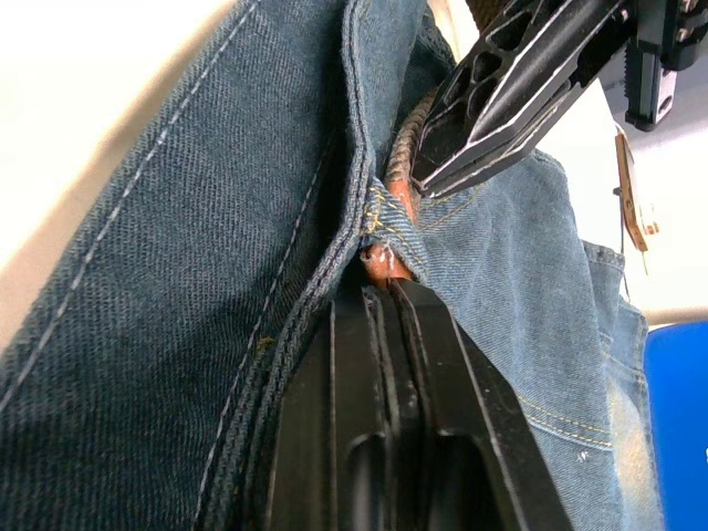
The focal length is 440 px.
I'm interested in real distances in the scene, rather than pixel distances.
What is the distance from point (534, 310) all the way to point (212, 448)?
179mm

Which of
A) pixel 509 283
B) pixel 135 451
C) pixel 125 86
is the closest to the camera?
pixel 135 451

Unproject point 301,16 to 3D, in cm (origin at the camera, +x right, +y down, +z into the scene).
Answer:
(-1.3, -6.2, 11.0)

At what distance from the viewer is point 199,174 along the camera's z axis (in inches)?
3.38

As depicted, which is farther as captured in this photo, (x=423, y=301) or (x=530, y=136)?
(x=530, y=136)

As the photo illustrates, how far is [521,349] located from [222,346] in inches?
6.08

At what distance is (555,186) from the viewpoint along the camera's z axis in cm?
24.9

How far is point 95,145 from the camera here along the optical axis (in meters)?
0.084

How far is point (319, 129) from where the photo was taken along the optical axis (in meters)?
0.111

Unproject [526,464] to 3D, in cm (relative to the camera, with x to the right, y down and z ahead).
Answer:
(2.2, 2.6, 5.4)

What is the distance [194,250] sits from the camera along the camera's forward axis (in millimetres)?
83

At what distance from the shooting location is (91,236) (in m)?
0.069

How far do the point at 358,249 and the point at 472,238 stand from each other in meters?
0.089

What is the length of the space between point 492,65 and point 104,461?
0.410 ft

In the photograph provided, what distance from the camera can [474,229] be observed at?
6.77 inches

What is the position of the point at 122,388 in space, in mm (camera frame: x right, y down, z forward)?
(-36, 20, 68)

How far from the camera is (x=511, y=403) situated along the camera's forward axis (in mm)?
62

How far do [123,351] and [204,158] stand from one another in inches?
1.56

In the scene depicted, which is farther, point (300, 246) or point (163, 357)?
point (300, 246)

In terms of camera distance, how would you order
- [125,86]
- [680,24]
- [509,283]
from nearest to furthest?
[125,86]
[680,24]
[509,283]

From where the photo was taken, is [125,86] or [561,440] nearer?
[125,86]

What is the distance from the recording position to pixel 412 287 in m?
0.091
